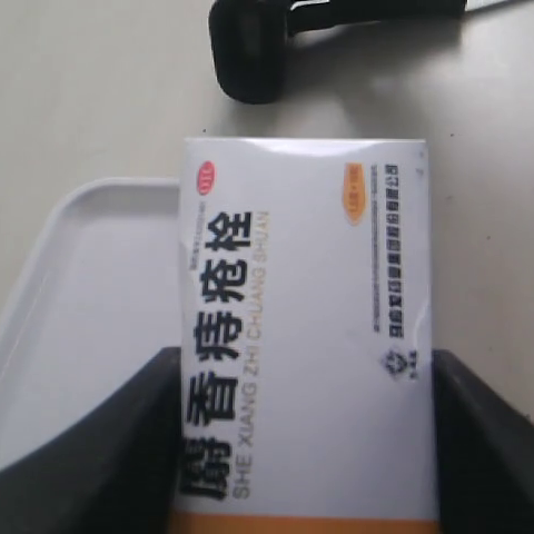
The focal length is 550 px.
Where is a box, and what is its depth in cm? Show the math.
Pixel: (306, 310)
Opposite edges: (184, 336), (429, 336)
Span in the image = 429 − 184 = 245 px
True span ≈ 4.6 cm
Distance from the camera = focal length × true span / span in the image = 550 × 4.6 / 245 = 10.3 cm
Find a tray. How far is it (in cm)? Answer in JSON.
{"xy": [91, 308], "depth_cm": 27.2}
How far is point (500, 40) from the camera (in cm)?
33.9
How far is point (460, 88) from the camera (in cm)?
32.2
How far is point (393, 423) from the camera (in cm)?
9.9
